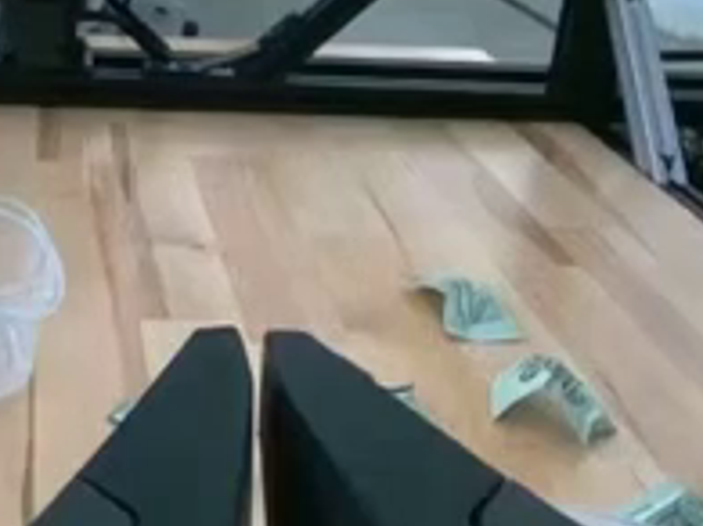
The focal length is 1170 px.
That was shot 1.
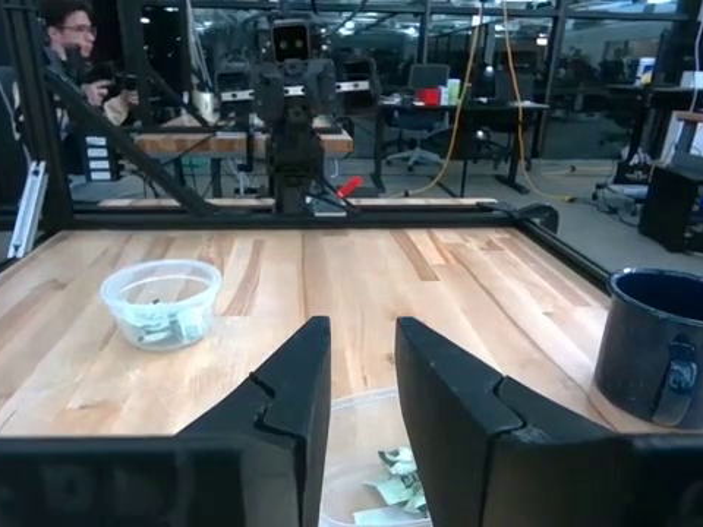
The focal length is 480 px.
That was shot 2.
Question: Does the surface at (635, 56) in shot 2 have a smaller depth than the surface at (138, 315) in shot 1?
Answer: no

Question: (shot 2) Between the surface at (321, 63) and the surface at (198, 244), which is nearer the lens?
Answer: the surface at (321, 63)

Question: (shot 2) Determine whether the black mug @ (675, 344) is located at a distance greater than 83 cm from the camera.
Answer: no

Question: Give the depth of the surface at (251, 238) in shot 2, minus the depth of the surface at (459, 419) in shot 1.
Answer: 25.4 cm

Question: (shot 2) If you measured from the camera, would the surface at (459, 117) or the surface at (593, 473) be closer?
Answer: the surface at (593, 473)

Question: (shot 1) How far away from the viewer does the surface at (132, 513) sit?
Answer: 7.0 cm

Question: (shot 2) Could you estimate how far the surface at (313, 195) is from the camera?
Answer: 77.9 cm

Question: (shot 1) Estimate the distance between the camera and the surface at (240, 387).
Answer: 9.2 cm

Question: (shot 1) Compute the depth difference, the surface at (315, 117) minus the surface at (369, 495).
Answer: 64.5 cm

